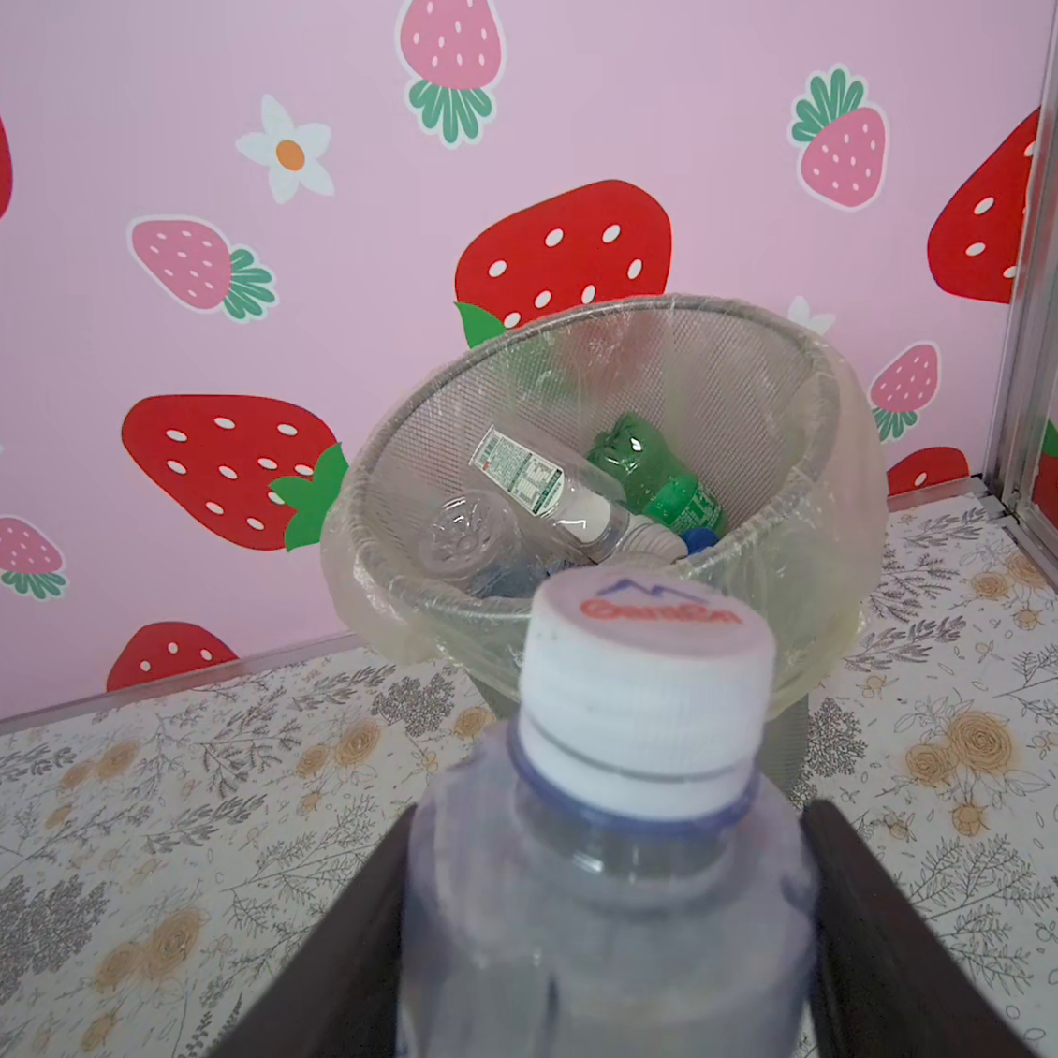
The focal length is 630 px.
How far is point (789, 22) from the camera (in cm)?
42.4
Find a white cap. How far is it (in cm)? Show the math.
Location: (647, 674)
Edges: (521, 674), (764, 715)
Apparent size = √((764 − 521)² + (715 − 674)²) = 246 px
Real size ≈ 3.1 cm
Distance from the camera = focal length × real size ÷ apparent size = 630 × 3.1 ÷ 246 = 7.9 cm
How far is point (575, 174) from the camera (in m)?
0.466
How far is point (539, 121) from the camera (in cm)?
44.4
